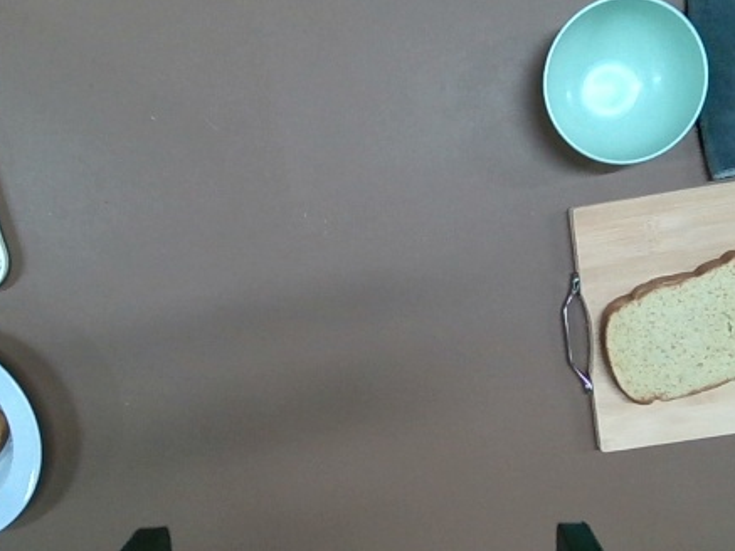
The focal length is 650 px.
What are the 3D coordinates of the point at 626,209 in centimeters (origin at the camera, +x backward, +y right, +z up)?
(-57.4, 23.4, 6.0)

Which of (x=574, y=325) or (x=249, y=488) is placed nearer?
(x=574, y=325)

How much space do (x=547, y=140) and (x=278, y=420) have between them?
369 mm

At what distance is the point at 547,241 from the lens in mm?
594

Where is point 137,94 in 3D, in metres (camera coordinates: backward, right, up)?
(-0.609, -0.208, 0.164)

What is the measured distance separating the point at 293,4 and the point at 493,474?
18.77 inches

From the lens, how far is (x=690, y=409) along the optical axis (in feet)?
1.942

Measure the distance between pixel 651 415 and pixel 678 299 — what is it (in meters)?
0.116

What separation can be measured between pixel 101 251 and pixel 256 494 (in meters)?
0.282

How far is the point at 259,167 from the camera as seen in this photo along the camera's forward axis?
1.995 ft

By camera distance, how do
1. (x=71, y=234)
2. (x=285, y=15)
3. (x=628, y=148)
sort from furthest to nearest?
(x=71, y=234) > (x=285, y=15) > (x=628, y=148)

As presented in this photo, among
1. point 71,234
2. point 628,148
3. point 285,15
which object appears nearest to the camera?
point 628,148

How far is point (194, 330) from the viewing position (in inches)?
25.05

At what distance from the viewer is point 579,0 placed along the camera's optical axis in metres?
0.563

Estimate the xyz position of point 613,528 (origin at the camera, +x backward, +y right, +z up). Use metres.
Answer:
(-0.624, 0.245, -0.253)

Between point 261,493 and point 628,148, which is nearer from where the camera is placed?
point 628,148

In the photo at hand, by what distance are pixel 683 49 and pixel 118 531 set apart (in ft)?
2.301

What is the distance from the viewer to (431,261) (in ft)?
1.989

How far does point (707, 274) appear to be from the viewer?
556mm

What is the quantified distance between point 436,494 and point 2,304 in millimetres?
463

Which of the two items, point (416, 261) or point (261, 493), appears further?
point (261, 493)

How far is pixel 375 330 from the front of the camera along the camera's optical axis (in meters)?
0.620

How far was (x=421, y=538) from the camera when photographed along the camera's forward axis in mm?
645
